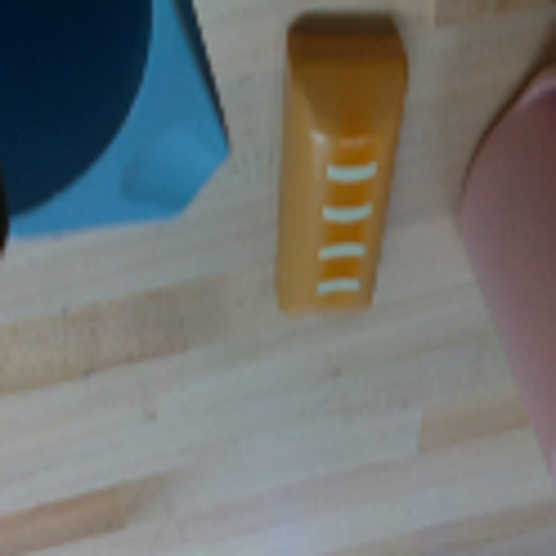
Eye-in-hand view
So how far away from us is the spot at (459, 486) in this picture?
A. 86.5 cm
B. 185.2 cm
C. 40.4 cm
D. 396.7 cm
C. 40.4 cm
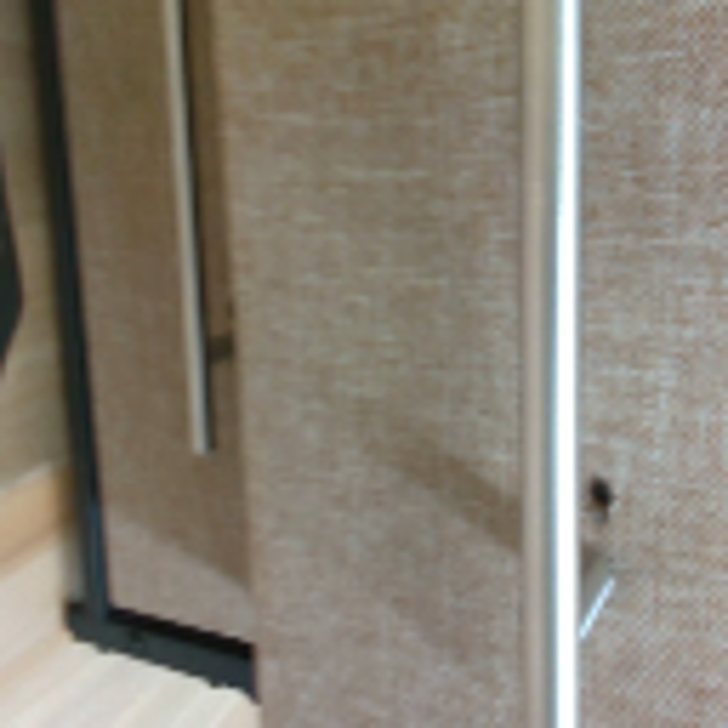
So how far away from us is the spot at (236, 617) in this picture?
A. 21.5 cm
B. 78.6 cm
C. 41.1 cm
C. 41.1 cm
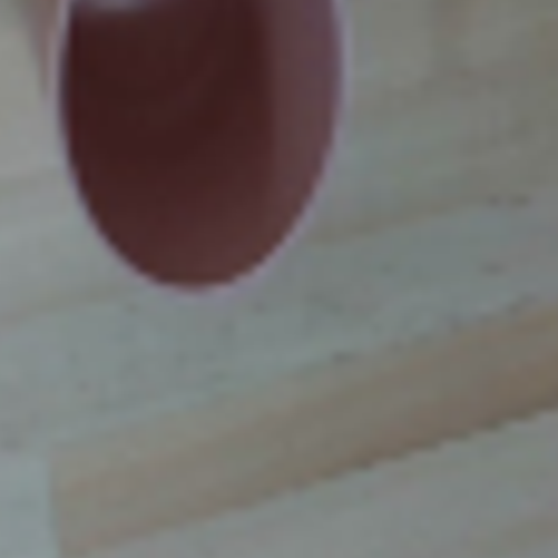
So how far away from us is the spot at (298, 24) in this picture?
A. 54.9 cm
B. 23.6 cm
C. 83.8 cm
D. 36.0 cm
D. 36.0 cm
